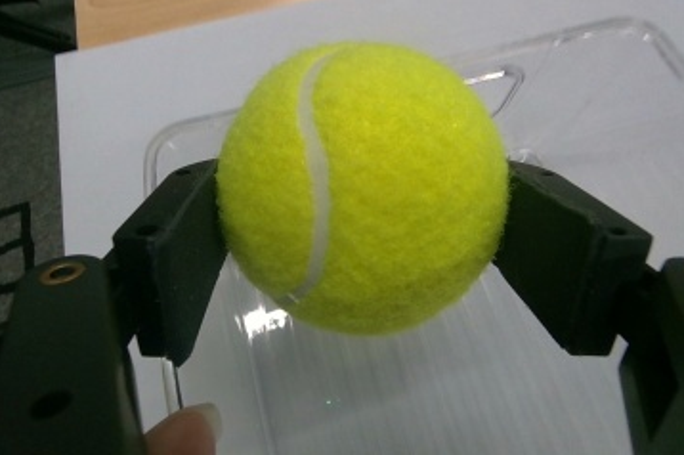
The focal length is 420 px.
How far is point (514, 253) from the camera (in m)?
0.099
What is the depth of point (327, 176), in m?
0.080
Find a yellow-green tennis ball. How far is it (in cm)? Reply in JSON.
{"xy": [362, 171], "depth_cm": 7.9}
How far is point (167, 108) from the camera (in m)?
0.214
